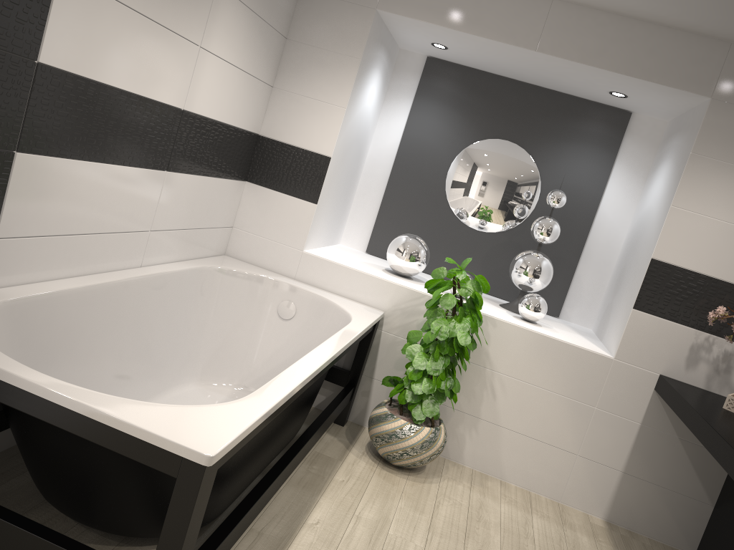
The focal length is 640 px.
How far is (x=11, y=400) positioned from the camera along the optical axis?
1.55m

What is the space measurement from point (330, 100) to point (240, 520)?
7.62 feet

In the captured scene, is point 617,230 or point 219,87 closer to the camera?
point 219,87

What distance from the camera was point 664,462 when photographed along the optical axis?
331cm

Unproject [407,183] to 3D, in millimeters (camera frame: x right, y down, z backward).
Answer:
(275, -479, -4320)

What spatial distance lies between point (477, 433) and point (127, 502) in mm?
2119

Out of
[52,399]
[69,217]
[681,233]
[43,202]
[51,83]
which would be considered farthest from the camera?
[681,233]

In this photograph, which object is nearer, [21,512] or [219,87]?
[21,512]

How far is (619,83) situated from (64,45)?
108 inches

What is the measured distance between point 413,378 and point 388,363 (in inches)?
17.2

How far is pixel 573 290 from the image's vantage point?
4.17 metres

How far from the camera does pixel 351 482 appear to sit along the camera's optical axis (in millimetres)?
2951

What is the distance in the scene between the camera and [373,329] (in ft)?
11.4

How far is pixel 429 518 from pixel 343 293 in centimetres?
129

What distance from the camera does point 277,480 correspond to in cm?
232

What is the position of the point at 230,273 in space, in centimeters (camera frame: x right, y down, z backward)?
(-74, 11, -343)

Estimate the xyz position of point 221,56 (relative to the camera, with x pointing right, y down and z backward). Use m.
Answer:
(-0.68, -0.92, -2.95)

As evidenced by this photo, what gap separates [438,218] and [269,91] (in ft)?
4.67

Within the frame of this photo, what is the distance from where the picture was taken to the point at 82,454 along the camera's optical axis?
1.72 meters

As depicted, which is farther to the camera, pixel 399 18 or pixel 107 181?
pixel 399 18

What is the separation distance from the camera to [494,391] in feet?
11.4

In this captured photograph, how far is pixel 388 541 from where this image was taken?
2562 mm

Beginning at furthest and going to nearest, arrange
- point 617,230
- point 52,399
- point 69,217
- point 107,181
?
1. point 617,230
2. point 107,181
3. point 69,217
4. point 52,399
